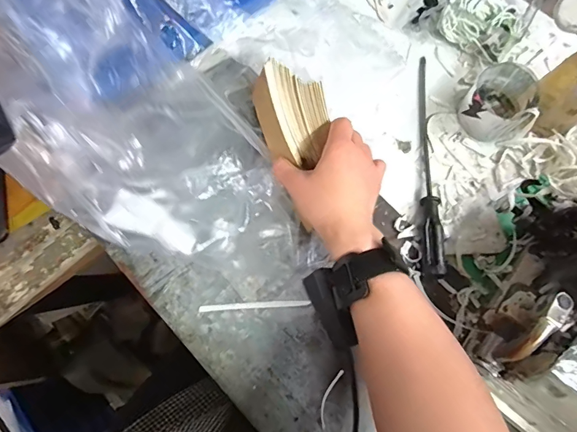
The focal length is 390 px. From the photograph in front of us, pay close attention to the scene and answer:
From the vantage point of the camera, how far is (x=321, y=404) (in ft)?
1.205

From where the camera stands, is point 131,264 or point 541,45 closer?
point 131,264

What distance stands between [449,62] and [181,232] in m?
0.384

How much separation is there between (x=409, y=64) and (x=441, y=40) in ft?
0.196

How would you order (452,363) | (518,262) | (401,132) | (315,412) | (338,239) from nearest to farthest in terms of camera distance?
(452,363) < (338,239) < (315,412) < (518,262) < (401,132)

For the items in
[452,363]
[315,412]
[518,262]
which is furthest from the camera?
[518,262]

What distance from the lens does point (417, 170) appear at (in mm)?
446

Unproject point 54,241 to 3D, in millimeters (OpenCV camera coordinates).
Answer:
(-276, 30, 464)

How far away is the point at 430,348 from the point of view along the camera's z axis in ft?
0.808

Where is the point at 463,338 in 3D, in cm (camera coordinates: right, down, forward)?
(17.3, 12.1, 39.0)

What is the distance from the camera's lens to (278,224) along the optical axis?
40.6cm

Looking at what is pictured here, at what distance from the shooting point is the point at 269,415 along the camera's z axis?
364 mm

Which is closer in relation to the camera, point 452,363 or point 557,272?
point 452,363

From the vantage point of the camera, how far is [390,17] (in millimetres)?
506

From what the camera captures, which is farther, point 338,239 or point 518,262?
point 518,262

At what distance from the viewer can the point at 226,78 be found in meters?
0.448

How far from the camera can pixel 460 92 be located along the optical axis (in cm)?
48.0

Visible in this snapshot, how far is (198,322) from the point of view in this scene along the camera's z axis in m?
0.384

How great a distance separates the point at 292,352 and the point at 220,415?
0.322 ft

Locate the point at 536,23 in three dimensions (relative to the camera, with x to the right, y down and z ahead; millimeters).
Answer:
(323, -250, 511)

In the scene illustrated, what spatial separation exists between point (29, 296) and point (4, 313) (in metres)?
0.030

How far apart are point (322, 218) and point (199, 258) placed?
0.474 ft

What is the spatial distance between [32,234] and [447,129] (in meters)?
0.499
